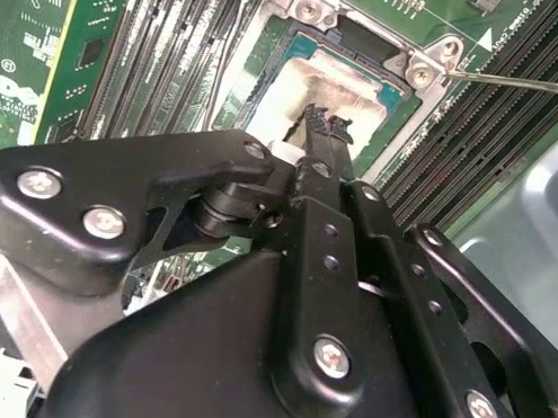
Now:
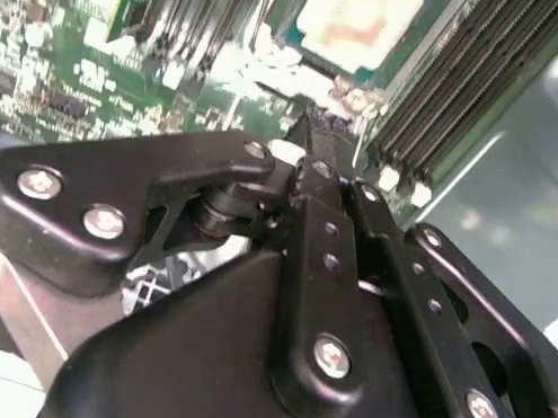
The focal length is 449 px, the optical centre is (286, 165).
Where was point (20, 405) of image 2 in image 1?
out of view
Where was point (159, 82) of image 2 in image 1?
hidden
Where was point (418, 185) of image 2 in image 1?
hidden
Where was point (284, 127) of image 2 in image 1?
hidden
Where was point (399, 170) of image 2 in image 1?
hidden
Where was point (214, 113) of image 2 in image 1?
hidden
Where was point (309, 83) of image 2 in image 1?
hidden
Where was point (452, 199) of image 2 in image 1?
hidden
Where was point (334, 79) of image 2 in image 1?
hidden
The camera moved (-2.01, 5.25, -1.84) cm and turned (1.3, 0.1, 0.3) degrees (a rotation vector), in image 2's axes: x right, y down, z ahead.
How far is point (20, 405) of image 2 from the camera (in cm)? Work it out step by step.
Same point in image 1: out of view, so can't triangulate
Depth by eye ≈ 22.6 cm
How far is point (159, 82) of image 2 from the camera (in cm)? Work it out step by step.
Same point in image 1: hidden, so can't triangulate
Depth by eye ≈ 21.6 cm
